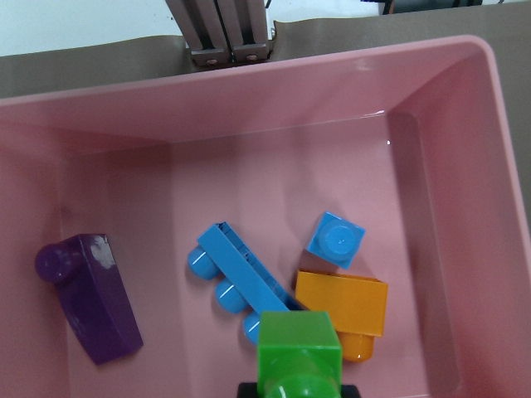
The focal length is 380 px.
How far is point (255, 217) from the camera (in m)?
0.31
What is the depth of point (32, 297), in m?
0.28
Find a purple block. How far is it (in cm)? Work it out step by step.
Location: (78, 264)
Endpoints: (66, 239), (109, 360)
Apparent span = sqrt((109 - 66)**2 + (360 - 239)**2) = 128 px
True span ~ 9.5 cm
Distance = focal length * true span / apparent span = 380 * 9.5 / 128 = 28.2 cm
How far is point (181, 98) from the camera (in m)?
0.24
